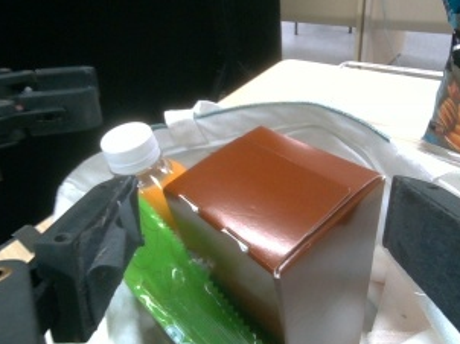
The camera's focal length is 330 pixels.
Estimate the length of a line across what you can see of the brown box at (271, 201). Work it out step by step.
True span ≈ 6.7 cm
Edge pixels: (254, 319), (282, 136)
Span in the image = √((282 − 254)² + (319 − 136)²) = 185 px
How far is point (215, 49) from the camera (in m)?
1.535
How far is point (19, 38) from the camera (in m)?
0.968
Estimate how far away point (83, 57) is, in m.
1.131
